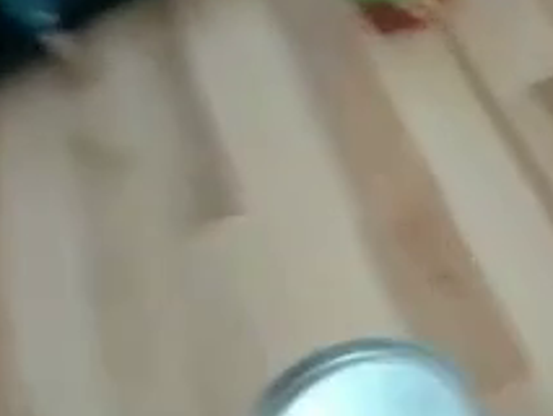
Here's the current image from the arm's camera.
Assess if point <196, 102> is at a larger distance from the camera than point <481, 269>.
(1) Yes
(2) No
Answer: (1)
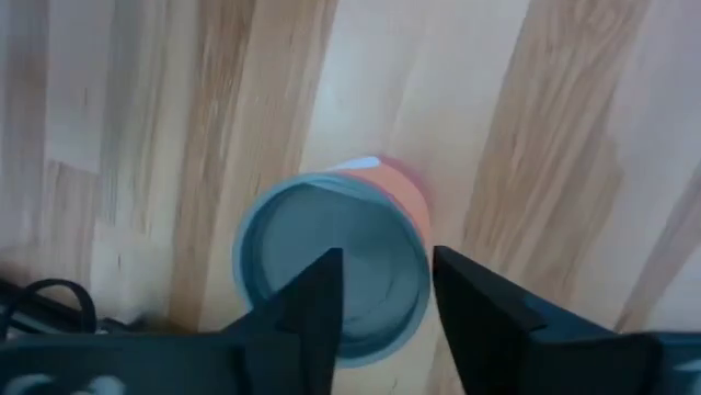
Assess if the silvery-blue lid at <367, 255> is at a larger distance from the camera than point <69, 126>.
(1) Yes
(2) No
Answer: (2)
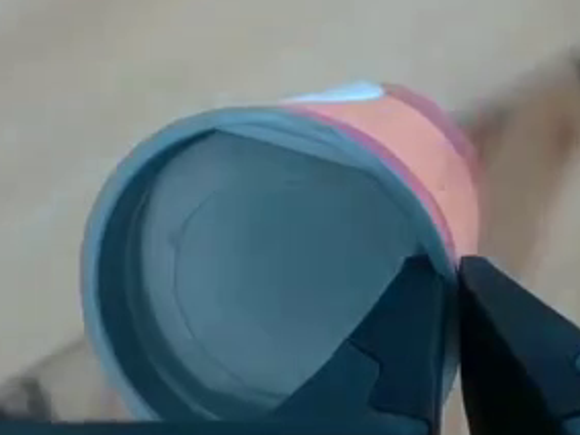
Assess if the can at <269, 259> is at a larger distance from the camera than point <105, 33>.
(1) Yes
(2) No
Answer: (2)
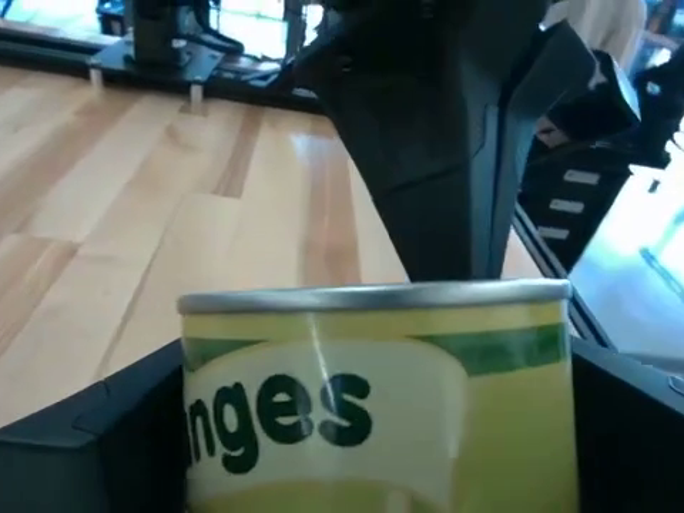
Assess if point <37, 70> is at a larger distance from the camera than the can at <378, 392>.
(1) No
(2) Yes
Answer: (2)
